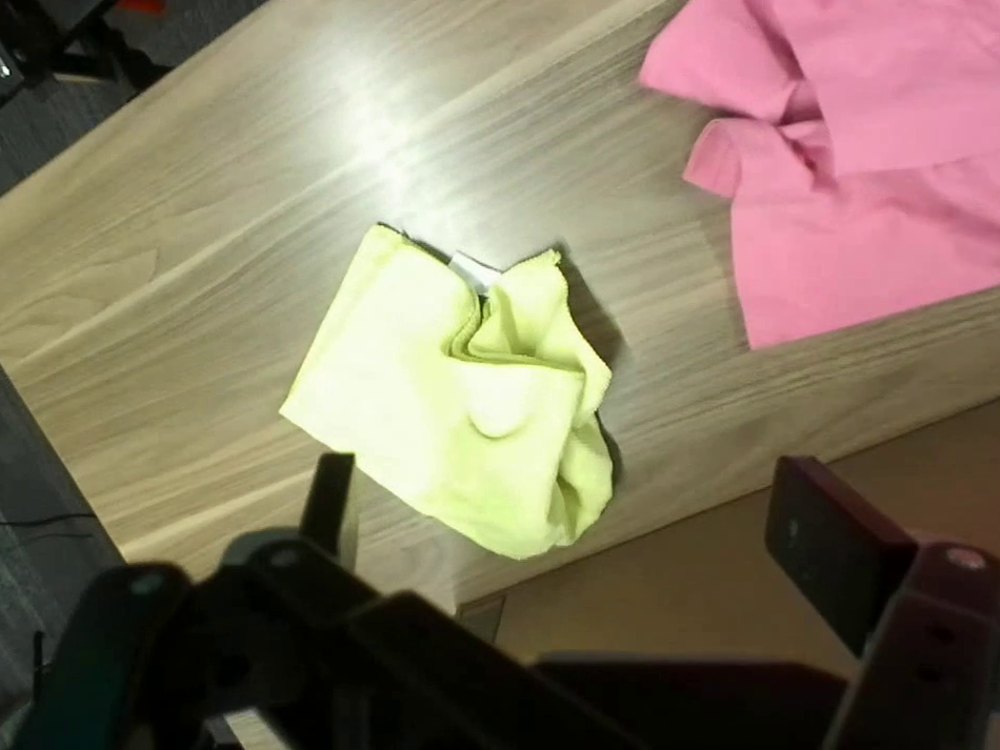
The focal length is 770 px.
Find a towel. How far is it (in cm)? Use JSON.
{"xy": [433, 346], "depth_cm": 50.5}
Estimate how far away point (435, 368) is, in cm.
51.0
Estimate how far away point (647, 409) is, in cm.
48.8
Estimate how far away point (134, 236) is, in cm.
54.6
